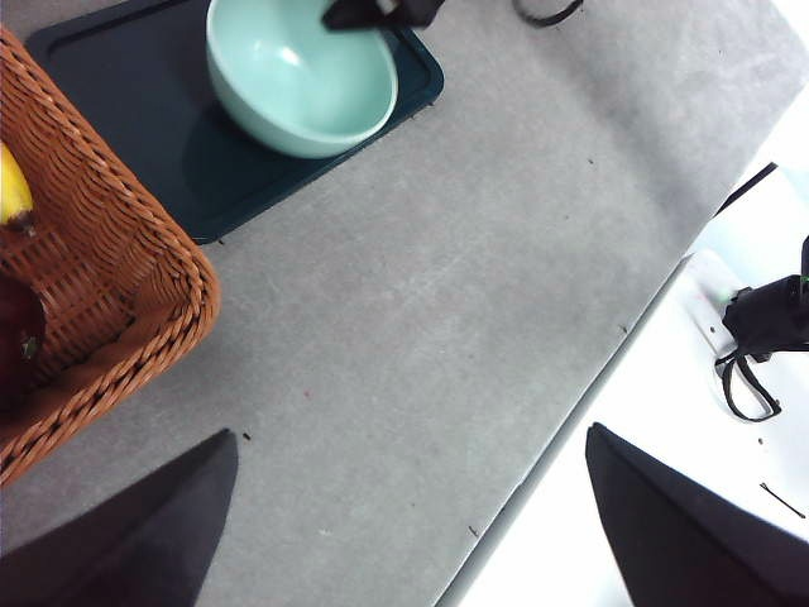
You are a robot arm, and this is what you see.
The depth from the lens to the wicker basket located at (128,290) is 320 mm.
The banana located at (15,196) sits 267 mm from the gripper's fingertips.
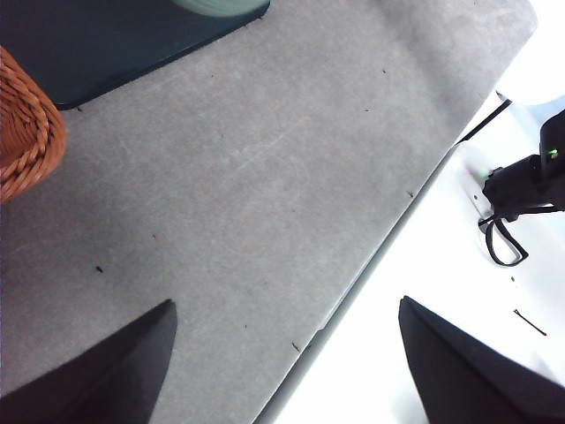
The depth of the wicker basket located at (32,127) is 228 mm.
